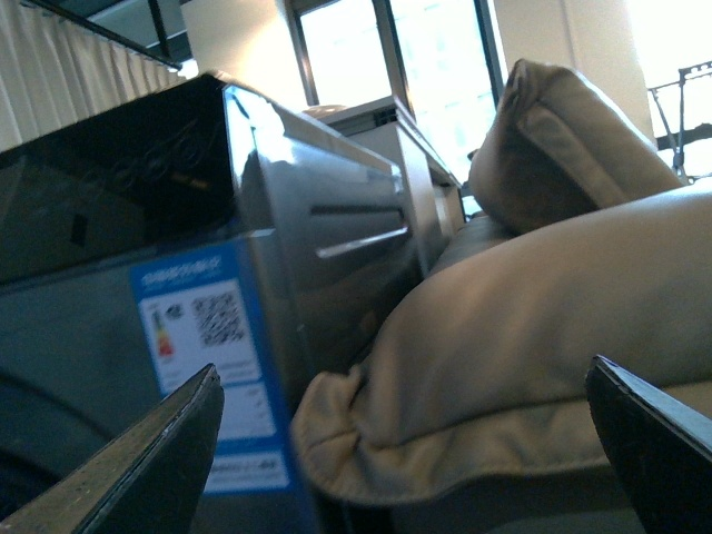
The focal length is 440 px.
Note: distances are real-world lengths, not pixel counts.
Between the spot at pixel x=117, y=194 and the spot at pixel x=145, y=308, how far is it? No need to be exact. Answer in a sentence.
The distance is about 6 cm.
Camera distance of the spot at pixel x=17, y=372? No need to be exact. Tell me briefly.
28 cm from the camera.
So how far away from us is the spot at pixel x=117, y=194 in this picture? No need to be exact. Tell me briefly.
Estimated at 24 cm.
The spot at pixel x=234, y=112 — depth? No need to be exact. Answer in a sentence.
The depth is 23 cm.
